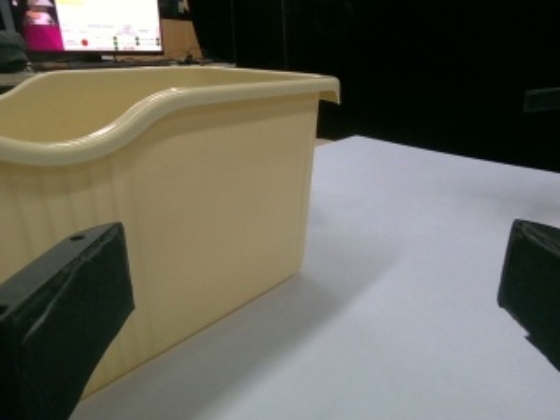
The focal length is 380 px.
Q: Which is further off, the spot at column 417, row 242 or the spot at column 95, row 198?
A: the spot at column 417, row 242
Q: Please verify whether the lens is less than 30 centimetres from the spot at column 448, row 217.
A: no
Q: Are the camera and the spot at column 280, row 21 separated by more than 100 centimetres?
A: yes
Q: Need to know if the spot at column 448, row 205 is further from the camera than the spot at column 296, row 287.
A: yes
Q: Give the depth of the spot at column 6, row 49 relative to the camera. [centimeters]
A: 120.4 centimetres
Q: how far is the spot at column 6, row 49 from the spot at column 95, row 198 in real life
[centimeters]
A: 140.5 centimetres
